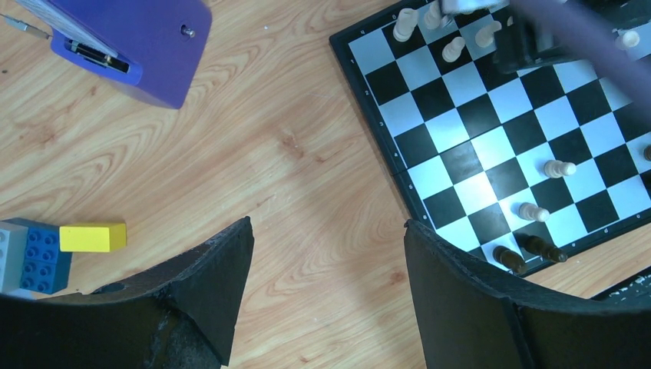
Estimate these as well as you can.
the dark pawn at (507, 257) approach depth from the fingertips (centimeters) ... 5.7
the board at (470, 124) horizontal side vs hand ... right
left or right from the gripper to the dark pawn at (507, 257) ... right
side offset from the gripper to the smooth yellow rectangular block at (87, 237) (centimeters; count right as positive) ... -23.6
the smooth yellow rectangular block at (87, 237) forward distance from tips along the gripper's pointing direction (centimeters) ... 8.1
